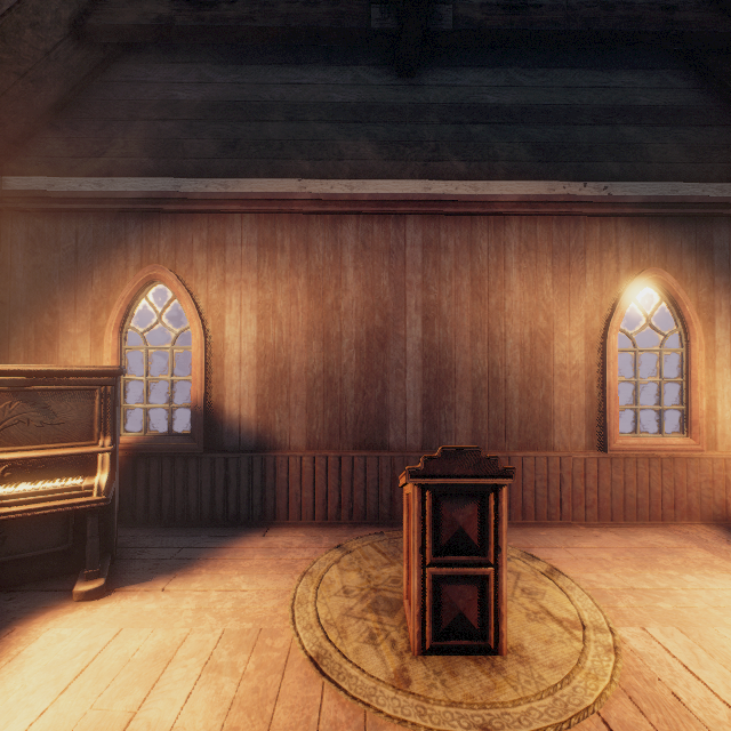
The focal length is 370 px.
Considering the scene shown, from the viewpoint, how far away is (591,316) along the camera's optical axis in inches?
177

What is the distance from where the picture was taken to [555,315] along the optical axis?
4480 mm

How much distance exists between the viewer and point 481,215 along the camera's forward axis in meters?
4.49

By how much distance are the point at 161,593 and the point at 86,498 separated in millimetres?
985

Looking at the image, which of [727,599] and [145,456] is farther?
[145,456]

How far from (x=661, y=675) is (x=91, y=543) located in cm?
412

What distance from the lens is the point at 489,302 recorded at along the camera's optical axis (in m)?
4.48

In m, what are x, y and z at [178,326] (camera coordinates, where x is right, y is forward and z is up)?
(-9.71, 19.00, 2.05)

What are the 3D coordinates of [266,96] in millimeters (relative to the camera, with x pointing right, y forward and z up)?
(-1227, 4539, 3340)

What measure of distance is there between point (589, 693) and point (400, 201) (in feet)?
15.0

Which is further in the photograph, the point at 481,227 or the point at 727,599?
the point at 481,227

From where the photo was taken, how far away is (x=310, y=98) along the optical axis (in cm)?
455

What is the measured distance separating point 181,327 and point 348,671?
19635 millimetres

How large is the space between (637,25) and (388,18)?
2.74 m

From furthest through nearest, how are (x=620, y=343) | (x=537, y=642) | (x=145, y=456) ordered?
1. (x=620, y=343)
2. (x=145, y=456)
3. (x=537, y=642)

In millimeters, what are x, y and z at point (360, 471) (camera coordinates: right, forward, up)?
(-62, 4379, -1266)

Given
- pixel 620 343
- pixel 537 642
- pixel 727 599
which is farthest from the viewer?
pixel 620 343

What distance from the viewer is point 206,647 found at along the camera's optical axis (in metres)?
2.41

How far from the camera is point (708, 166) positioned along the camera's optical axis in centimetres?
458

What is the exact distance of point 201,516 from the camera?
14.3 feet

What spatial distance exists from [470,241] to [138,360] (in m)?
20.0

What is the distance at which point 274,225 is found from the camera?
176 inches

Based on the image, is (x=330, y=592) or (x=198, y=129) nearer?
(x=330, y=592)
